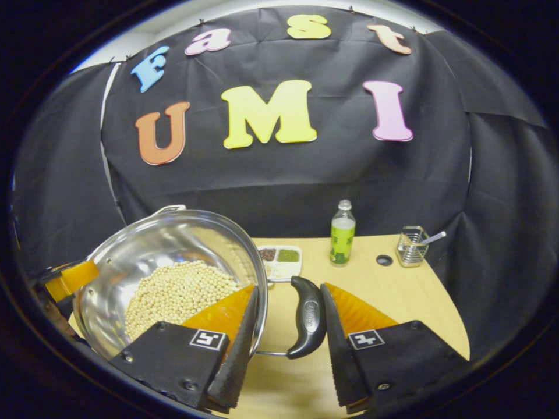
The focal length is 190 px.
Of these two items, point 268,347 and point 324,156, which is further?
point 324,156

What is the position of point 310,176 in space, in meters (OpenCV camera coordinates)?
(0.114, -0.143, 0.683)

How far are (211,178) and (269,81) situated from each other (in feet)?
1.668

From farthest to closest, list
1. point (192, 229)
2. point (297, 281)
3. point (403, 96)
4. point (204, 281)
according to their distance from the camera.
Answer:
point (403, 96) → point (192, 229) → point (204, 281) → point (297, 281)

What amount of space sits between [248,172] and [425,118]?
799mm

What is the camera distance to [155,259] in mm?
220

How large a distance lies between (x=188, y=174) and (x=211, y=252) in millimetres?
621

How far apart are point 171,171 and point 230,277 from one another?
70.6 centimetres

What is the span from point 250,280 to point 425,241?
48.9cm

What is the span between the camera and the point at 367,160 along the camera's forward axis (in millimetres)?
625

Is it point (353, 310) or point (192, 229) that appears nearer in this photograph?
point (353, 310)

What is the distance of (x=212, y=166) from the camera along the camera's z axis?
70.6cm

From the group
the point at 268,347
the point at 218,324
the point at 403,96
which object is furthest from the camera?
the point at 403,96

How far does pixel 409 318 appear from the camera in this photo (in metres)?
0.277

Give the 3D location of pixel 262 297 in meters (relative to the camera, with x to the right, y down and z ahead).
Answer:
(-0.013, 0.073, 0.123)

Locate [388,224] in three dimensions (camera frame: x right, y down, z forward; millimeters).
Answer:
(474, 74, 713)

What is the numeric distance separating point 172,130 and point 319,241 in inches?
30.89

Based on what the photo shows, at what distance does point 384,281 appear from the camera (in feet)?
1.340

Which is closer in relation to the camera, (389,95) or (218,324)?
(218,324)

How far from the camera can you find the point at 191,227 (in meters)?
0.231

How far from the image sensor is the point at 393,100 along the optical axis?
19.88 inches

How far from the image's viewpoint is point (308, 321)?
0.314ft

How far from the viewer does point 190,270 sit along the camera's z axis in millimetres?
211
